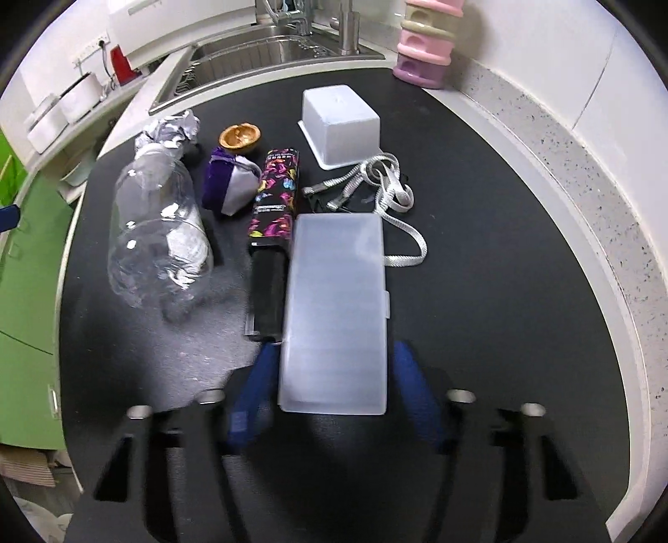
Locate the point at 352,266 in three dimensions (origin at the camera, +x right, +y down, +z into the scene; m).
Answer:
(0.008, -0.009, 0.129)

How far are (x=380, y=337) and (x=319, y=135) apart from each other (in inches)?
5.80

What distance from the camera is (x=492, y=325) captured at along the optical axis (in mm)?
130

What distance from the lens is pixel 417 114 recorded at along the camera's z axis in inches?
8.54

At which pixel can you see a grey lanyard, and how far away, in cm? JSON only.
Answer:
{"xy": [388, 196], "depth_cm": 15.0}

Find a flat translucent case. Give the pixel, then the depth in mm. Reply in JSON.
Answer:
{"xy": [337, 309], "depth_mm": 120}

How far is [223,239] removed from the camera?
0.15 metres

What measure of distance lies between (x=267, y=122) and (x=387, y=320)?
0.21 meters

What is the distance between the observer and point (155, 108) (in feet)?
0.81

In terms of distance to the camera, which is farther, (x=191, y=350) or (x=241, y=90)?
(x=241, y=90)

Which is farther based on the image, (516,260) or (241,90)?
(241,90)

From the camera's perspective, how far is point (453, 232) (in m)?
0.15

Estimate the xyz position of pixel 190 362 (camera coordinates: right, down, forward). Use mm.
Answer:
(-80, 43, 119)

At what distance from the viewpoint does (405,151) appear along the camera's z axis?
18.8 centimetres

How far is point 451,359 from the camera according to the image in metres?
0.12

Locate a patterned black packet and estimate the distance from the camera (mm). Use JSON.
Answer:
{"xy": [275, 196], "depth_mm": 137}

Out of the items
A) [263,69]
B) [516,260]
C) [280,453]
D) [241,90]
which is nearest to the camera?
[280,453]

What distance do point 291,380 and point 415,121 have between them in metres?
0.25

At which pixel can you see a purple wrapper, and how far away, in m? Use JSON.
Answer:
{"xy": [223, 183], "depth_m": 0.138}

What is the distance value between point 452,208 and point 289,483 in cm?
19.6

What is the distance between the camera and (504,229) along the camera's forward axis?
15.8cm
